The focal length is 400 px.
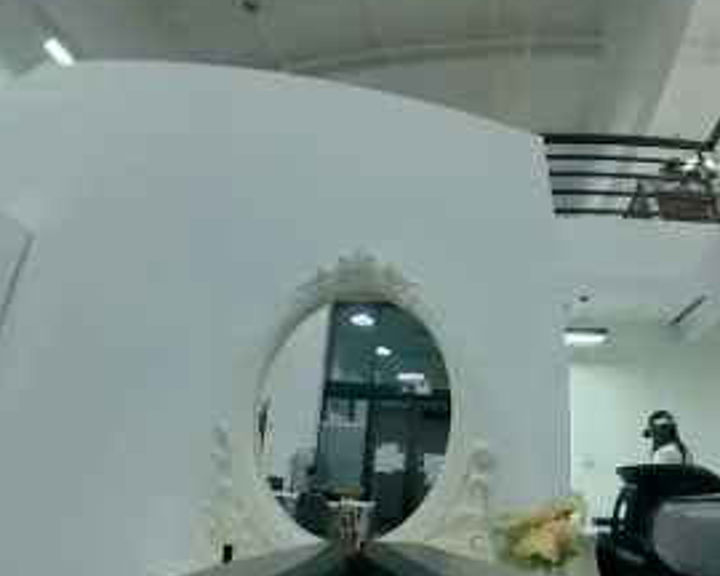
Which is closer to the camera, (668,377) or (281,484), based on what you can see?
(281,484)

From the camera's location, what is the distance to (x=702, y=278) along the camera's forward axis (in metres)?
2.410

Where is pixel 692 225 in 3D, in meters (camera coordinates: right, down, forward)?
(2.477, -0.545, 2.552)

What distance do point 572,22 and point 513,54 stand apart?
76.3 centimetres

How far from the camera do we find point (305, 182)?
1165 mm

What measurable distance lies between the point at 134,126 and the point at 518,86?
15.160ft

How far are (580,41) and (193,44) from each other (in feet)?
14.853

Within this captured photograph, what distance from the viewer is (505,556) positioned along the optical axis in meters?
0.618

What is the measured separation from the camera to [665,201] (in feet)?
8.933

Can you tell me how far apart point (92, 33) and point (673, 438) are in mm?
6500

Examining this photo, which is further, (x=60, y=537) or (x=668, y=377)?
(x=668, y=377)

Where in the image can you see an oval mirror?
[361,412]

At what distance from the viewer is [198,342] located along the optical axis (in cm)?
101.5

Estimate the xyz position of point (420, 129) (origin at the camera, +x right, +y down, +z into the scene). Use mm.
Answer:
(176, -474, 1173)

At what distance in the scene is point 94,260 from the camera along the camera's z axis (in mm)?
1275

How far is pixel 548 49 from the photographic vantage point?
14.007 ft

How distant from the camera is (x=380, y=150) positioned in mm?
1161

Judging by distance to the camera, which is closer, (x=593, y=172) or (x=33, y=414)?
(x=33, y=414)
